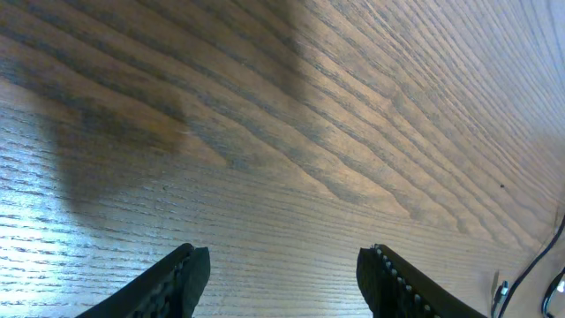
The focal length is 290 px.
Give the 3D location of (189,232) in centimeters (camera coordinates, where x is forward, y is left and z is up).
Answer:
(13.6, 4.5, -3.5)

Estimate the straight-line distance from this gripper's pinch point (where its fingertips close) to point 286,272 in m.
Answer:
0.087

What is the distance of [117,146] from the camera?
0.112m

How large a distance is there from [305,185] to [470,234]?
229mm

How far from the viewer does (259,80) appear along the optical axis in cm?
13.6

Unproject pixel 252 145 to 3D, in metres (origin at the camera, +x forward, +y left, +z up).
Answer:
(0.142, 0.016, 0.007)

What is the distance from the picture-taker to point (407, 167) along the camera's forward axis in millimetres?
212

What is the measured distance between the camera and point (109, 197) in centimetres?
11.5

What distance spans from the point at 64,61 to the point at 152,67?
2.8cm

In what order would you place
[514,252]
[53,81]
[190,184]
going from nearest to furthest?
[53,81]
[190,184]
[514,252]

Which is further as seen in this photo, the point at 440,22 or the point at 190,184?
the point at 440,22

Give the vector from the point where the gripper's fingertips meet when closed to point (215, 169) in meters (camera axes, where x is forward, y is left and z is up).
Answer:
(0.040, 0.032, 0.029)

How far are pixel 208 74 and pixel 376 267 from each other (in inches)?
3.93

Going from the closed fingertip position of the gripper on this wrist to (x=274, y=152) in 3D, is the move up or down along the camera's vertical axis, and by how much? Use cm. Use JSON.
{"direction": "up", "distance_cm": 3.7}

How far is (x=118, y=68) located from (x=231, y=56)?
45 mm

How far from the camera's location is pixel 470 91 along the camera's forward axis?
0.231 metres

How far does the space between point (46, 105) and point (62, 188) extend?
0.100 ft

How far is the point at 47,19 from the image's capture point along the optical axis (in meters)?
0.093

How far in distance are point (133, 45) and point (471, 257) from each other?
363mm

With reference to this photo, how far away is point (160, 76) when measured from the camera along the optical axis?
0.374 ft

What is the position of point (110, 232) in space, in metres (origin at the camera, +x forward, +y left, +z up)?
(0.118, 0.072, -0.031)

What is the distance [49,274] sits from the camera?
0.111 metres

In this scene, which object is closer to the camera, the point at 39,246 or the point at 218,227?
the point at 39,246

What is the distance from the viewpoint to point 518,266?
39.8cm

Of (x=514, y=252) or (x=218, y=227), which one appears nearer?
(x=218, y=227)

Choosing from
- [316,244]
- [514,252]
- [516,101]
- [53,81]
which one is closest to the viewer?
[53,81]

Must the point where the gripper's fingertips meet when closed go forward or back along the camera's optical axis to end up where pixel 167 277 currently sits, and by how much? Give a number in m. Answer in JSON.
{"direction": "back", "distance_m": 0.020}
